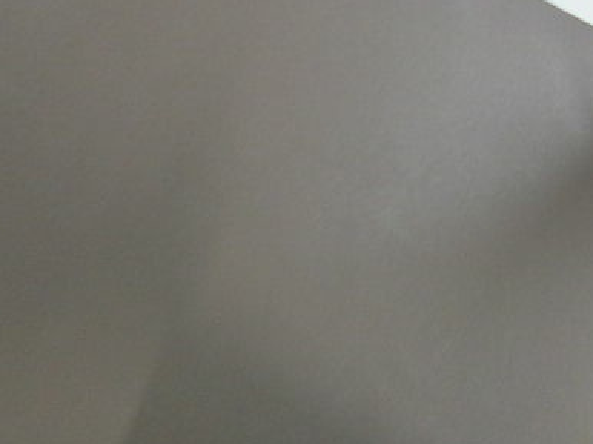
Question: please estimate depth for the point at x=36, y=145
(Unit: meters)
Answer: 0.25

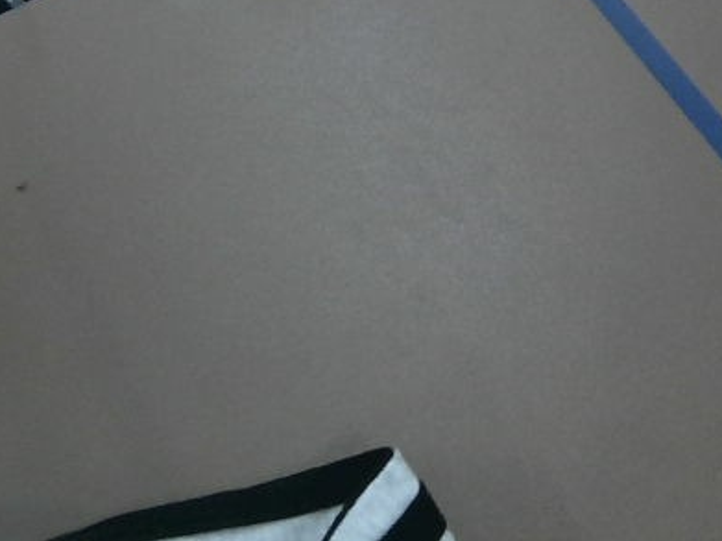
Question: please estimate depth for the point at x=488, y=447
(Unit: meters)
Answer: 0.24

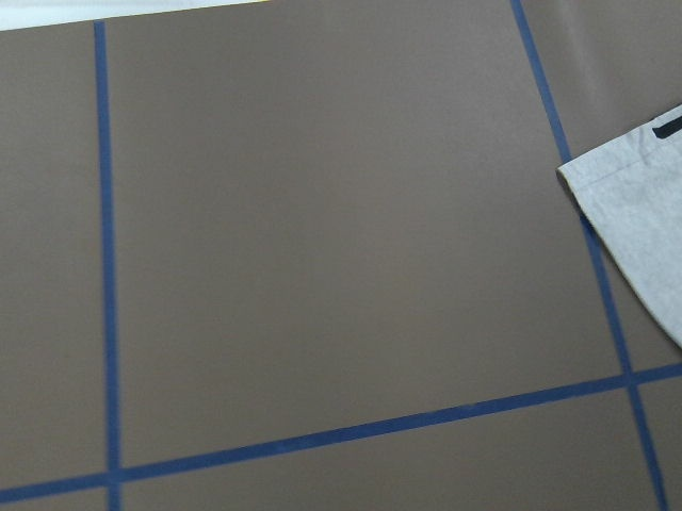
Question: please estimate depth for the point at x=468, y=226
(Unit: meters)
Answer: 0.43

